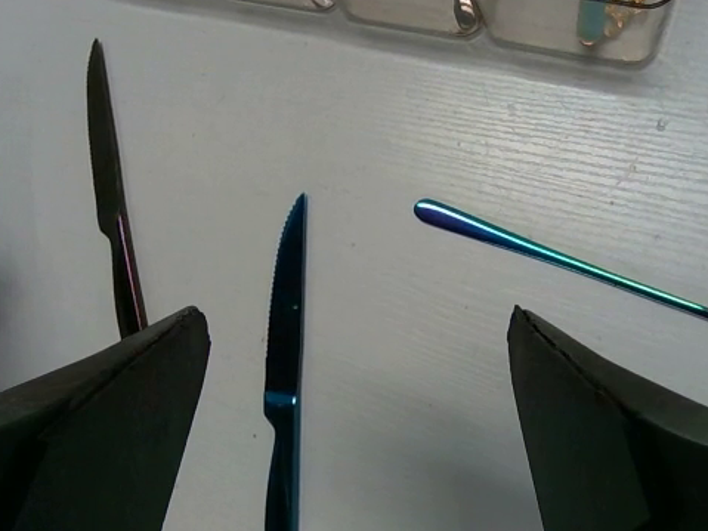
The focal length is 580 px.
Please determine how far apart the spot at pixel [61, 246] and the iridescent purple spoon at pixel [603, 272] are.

roughly 316mm

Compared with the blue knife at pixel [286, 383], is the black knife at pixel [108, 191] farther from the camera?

yes

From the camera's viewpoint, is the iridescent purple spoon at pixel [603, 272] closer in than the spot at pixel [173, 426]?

no

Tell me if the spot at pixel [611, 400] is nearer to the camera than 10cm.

yes

